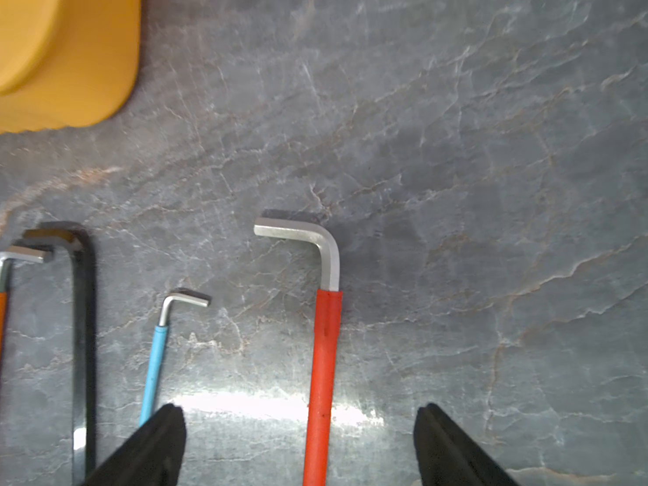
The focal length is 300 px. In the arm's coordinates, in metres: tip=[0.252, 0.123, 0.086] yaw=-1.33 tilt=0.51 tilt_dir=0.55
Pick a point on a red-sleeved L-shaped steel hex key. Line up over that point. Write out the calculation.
Red-sleeved L-shaped steel hex key: pixel (321, 386)
Where the gripper would land: (316, 360)
Error right in the image ≈ 0.003 m
Error up in the image ≈ -0.013 m
Image right, in the arm's axes = (cos(yaw), sin(yaw)) = (cos(-1.33), sin(-1.33)) = (0.238, -0.971)
Image up, in the arm's axes = (-sin(yaw), cos(yaw)) = (0.971, 0.238)
Move = error right × image right + error up × image up = 0.003 × (0.238, -0.971) + (-0.013) × (0.971, 0.238) = (-0.012, -0.006) m
Goal = tip + move = (0.252, 0.123) + (-0.012, -0.006) = (0.240, 0.117) m
Length of the move = √((-0.012)² + (-0.006)²) = 0.013 m
Lined up to begin with (within 0.02 m)? 0.013 < 0.02, so yes
